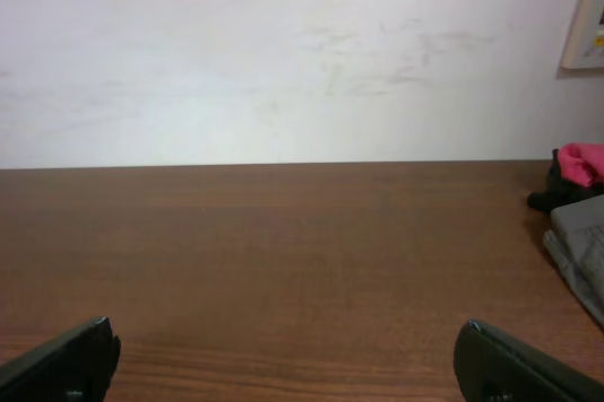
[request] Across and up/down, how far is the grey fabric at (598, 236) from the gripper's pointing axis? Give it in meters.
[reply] right: 0.294 meters, then down: 0.101 meters
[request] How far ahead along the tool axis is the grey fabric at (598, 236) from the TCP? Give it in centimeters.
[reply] roughly 22.8 centimeters
